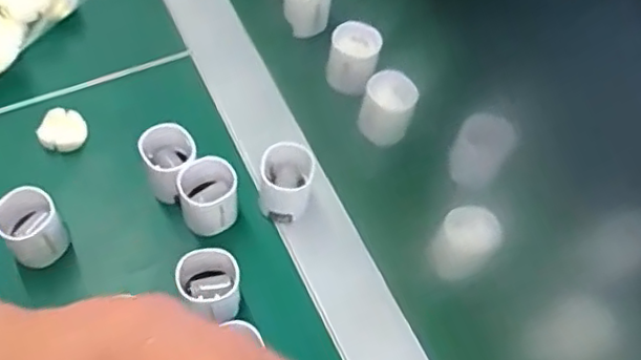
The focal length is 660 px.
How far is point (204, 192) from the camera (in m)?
0.347
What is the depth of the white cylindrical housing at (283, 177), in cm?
36.6
